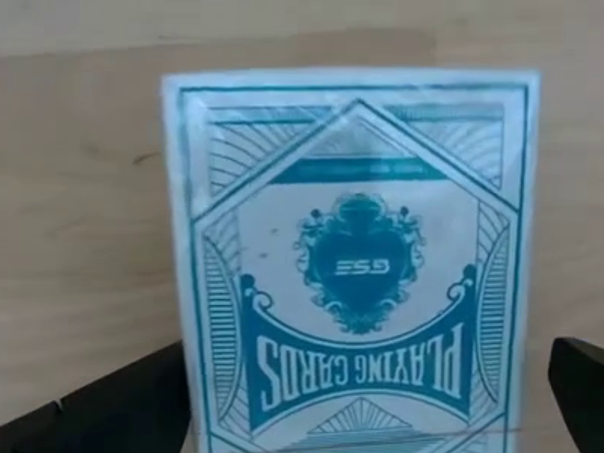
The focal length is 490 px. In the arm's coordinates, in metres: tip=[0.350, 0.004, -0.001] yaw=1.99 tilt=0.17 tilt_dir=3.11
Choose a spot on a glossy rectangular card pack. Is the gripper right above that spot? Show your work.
Glossy rectangular card pack: at (355, 287)
Spot straight below the gripper: (370, 357)
Error right in the picture ≈ -0.007 m
Error up in the picture ≈ 0.022 m
Picture right, in the arm's axes = (cos(yaw), sin(yaw)) = (cos(1.99), sin(1.99)) = (-0.407, 0.913)
Picture up, in the arm's axes = (-sin(yaw), cos(yaw)) = (-0.913, -0.407)
Move = error right · picture right + error up · picture up = -0.007 · (-0.407, 0.913) + 0.022 · (-0.913, -0.407) = (-0.017, -0.015) m
Goal = tip + move = (0.350, 0.004) + (-0.017, -0.015) = (0.333, -0.011) m
Length of the move = √((-0.017)² + (-0.015)²) = 0.023 m
Lined up (within 0.02 m)? 0.023 ≥ 0.02, so no
